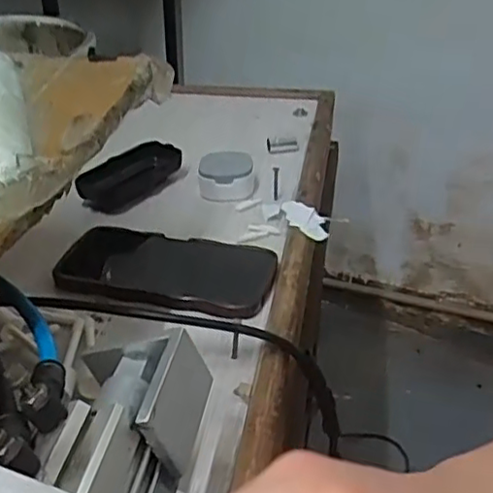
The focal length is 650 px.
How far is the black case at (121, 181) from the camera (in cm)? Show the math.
Edge pixels: (83, 199), (180, 150)
Physical size across the view ≈ 10.9 cm
Size in pixels = √((180 − 83)² + (199 − 150)²) = 109 px
Depth = focal length × physical size / size in pixels = 650 × 10.9 / 109 = 65.0 cm
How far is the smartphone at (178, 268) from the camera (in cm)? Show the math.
Edge pixels: (60, 258), (272, 288)
Physical size across the view ≈ 16.9 cm
Size in pixels = √((272 − 60)² + (288 − 258)²) = 214 px
Depth = focal length × physical size / size in pixels = 650 × 16.9 / 214 = 51.3 cm
